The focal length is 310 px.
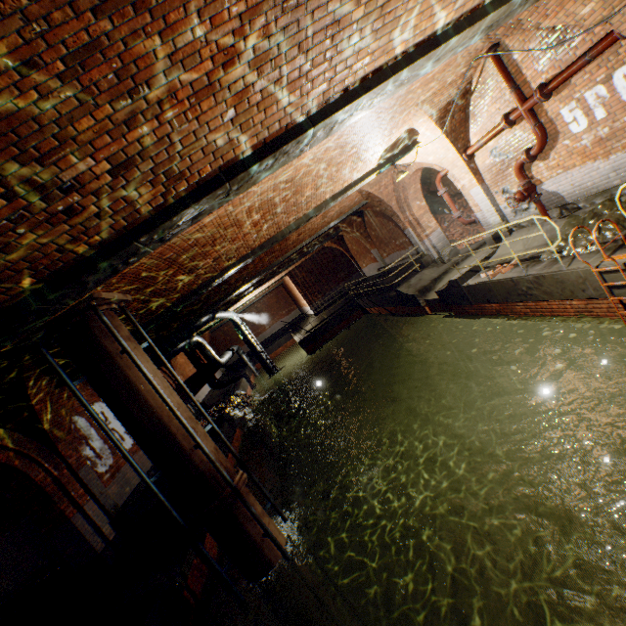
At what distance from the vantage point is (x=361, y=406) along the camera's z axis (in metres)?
19.2

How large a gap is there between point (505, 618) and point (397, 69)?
34.0 feet

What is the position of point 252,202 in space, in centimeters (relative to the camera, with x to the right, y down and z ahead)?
(-122, -224, 636)

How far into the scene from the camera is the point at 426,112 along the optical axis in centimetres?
793

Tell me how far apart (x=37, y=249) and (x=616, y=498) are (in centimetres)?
1119

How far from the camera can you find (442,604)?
24.7 feet

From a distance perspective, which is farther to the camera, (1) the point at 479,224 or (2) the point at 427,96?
(1) the point at 479,224

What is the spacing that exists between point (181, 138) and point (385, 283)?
17.0 m

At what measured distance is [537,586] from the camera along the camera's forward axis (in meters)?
6.75

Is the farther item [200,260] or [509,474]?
[509,474]

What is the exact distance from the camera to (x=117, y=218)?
330cm

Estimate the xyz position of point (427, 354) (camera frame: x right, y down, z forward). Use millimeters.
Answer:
(6024, 2179, 16406)

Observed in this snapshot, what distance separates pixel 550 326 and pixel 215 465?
824cm

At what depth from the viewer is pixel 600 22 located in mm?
5148

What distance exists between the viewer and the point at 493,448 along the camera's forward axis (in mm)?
10242

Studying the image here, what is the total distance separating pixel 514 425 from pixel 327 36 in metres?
11.5

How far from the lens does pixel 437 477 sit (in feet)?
36.0

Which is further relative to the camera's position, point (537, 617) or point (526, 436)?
point (526, 436)

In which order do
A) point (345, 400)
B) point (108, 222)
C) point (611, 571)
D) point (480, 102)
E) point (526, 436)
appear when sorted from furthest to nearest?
point (345, 400) > point (526, 436) > point (480, 102) > point (611, 571) > point (108, 222)

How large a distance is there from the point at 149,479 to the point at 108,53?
19.5 feet

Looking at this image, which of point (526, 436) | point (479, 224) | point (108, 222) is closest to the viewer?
point (108, 222)

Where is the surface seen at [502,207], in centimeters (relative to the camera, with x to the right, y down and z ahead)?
(582, -323, 962)

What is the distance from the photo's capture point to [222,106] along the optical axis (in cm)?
295
